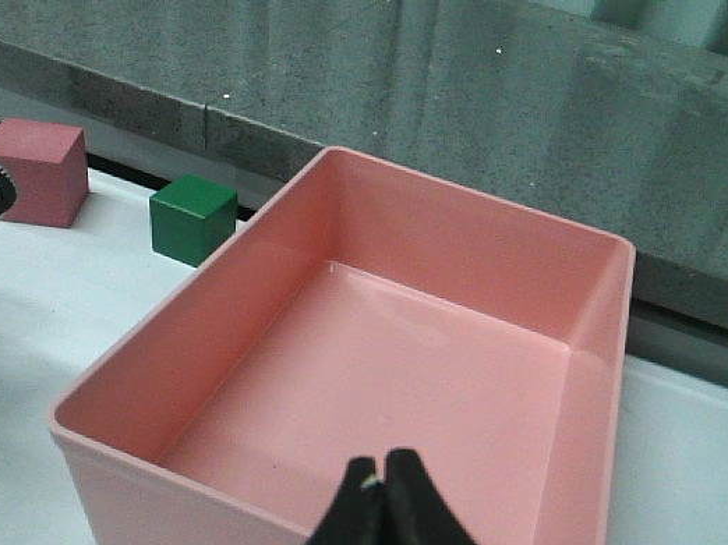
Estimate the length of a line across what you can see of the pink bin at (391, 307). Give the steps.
True span ≈ 25.8 cm
Edges: (99, 359), (616, 412)
Apparent span = √((616 - 99)² + (412 - 359)²) = 520 px
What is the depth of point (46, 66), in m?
0.572
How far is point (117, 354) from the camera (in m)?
0.325
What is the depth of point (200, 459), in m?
0.402
